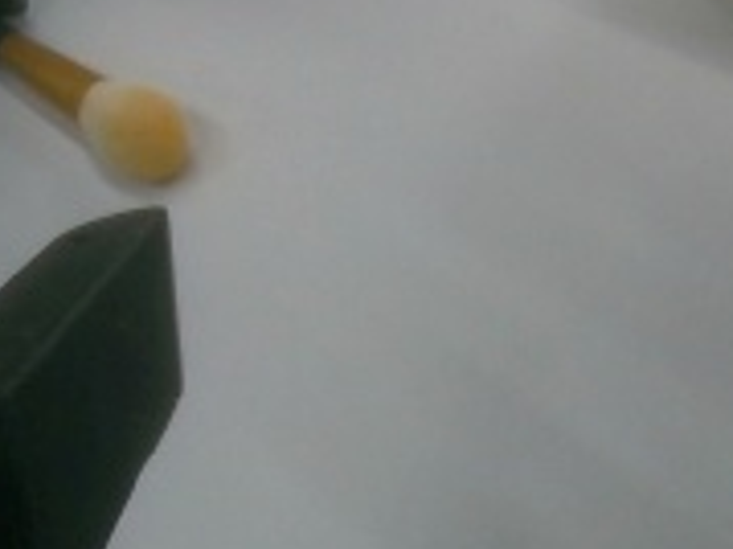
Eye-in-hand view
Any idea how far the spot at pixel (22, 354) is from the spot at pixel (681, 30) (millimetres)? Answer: That's roughly 213 millimetres.
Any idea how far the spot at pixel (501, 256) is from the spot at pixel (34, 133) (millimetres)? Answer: That's roughly 144 millimetres.
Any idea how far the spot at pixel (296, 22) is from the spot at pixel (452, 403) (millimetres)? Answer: That's roughly 137 millimetres.
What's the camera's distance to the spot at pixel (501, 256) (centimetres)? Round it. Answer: I'd say 21 centimetres.
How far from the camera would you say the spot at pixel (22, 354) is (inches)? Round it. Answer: It's roughly 3 inches from the lens.
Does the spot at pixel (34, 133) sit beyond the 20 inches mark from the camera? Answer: Nope.
